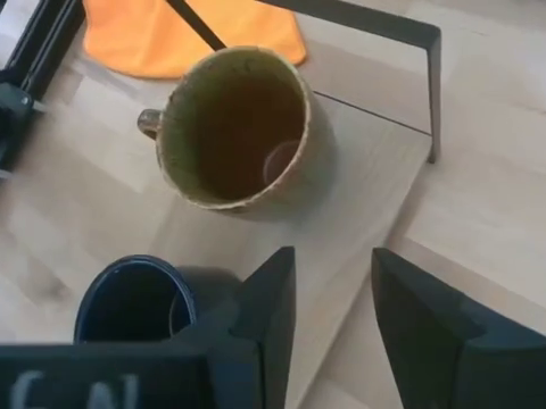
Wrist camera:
What's the range from the camera to point x=545, y=190? (in centimeters) Just the number. 27.2
please estimate depth for point x=415, y=81
(in centimeters) Just the number. 33.3
Work out how far point x=22, y=93 is from the camera's viewpoint. (in centimeters) Just the number. 53.8
